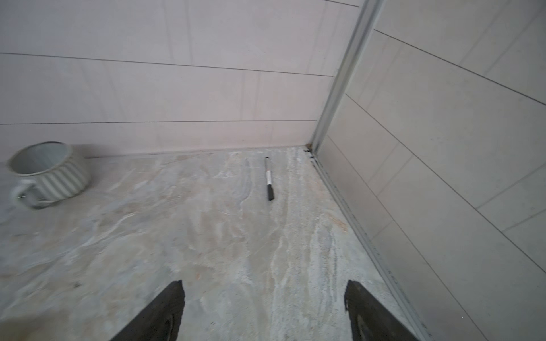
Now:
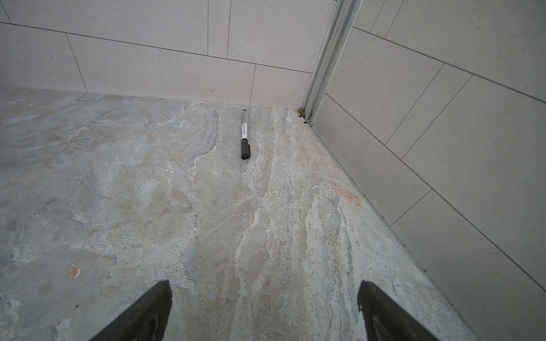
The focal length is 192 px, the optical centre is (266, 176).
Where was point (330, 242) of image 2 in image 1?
[324, 257]
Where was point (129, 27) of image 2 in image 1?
[191, 112]
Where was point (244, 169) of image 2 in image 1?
[270, 208]
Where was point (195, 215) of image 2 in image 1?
[247, 242]
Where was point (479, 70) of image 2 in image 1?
[414, 153]
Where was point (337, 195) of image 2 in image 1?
[331, 223]
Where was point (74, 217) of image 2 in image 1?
[189, 247]
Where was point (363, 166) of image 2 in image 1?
[354, 196]
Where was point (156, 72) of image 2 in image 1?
[206, 135]
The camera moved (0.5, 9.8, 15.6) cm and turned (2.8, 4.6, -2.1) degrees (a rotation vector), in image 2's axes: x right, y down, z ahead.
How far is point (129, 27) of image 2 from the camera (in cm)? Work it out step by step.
Match in image 1: (191, 112)
Lens distortion: small, but non-square pixels can throw off triangulation
Estimated depth ≈ 32.0 cm
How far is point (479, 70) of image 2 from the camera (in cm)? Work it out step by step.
Match in image 1: (414, 153)
Lens distortion: small, but non-square pixels can throw off triangulation
Estimated depth ≈ 21.4 cm
